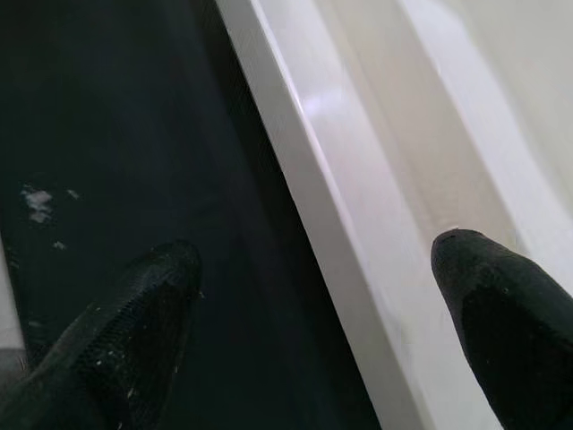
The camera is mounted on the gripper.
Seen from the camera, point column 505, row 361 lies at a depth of 6.9 centimetres.
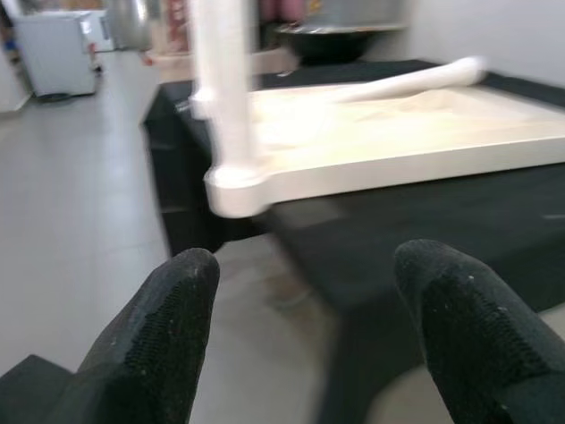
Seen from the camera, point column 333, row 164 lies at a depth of 34.3 centimetres.
